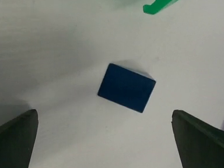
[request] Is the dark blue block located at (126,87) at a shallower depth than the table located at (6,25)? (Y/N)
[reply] N
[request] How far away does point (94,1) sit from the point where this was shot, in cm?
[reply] 14.6 cm
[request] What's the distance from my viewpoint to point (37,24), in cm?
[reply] 12.8 cm
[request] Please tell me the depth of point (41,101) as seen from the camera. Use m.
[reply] 0.150 m
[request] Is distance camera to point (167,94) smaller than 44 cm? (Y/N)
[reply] Y
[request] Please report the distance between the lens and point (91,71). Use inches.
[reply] 6.7 in
